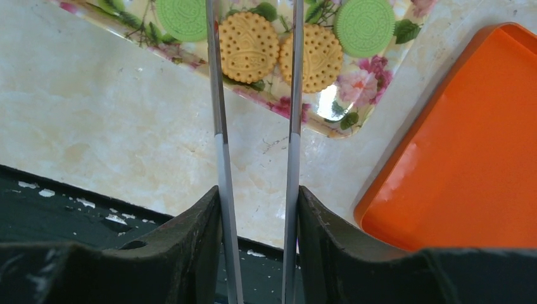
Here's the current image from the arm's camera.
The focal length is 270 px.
Q: The orange cookie seen at (249, 37) — how far ahead of the fingertips along the approach axis?
a: 29.9 cm b: 10.7 cm c: 17.9 cm d: 49.9 cm
A: b
Q: lateral offset of the green cookie seen at (364, 23) from the end effector's fingertips.
a: 7.4 cm left b: 7.4 cm right
A: b
Q: Is the floral tray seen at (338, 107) positioned to the left or right of the gripper in this frame?
a: left b: right
A: b
